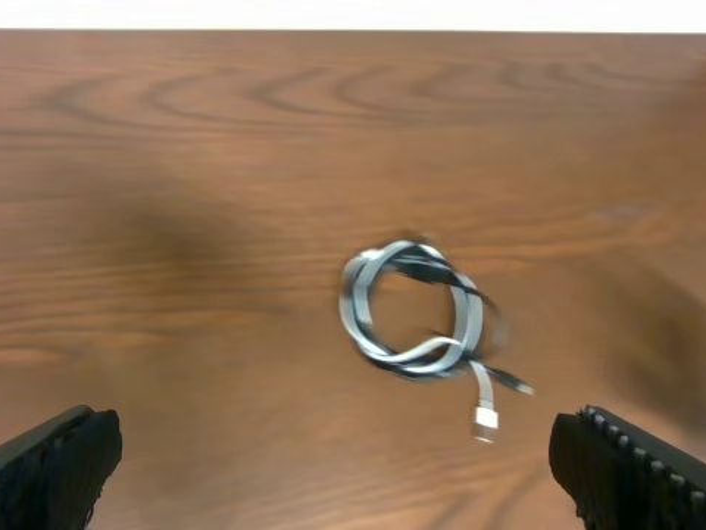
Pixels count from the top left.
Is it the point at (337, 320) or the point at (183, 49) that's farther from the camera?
point at (183, 49)
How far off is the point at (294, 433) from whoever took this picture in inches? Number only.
14.7
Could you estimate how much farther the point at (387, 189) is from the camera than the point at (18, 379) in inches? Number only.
6.5
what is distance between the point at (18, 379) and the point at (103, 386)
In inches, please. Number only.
2.3
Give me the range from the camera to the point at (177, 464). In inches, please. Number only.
13.5
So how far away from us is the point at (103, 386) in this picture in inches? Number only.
13.9
